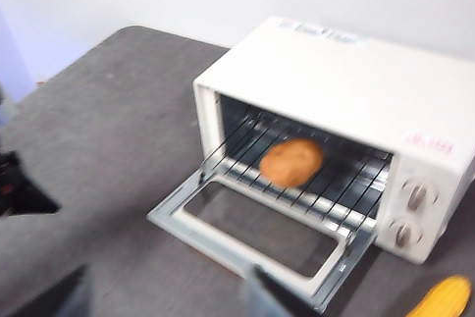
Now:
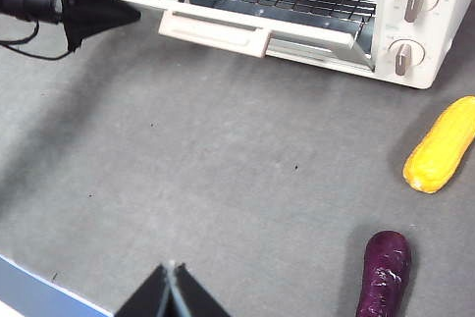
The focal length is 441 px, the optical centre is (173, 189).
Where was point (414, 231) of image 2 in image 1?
out of view
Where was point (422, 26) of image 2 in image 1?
[422, 213]
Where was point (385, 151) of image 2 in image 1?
[379, 310]
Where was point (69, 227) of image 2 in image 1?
out of view
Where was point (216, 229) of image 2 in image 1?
out of view
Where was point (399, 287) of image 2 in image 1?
out of view
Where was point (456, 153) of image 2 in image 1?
out of view
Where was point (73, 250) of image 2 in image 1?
out of view
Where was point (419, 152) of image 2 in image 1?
out of view
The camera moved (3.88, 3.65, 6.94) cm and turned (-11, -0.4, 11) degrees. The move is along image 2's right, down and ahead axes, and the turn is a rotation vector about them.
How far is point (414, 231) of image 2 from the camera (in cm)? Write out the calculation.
In image 1: out of view, so can't triangulate
Estimated depth ≈ 46.9 cm
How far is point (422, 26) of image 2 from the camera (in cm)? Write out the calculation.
In image 1: (422, 213)
Lens distortion: small
With the camera's turn undone = (422, 213) rotated by (11, 0.4, -11) degrees = (423, 79)
Disparity in y = 79 - 26 = 53 px
Pixels from centre = 79 - 189 = -110 px
Depth = (focal length · move down - pixels from centre · move ahead) / disparity = (441 · 3.65 - (-110) · 6.94) / 53 = (1609.65 - (-763.4)) / 53 = 2373.05 / 53 = 44.8 cm
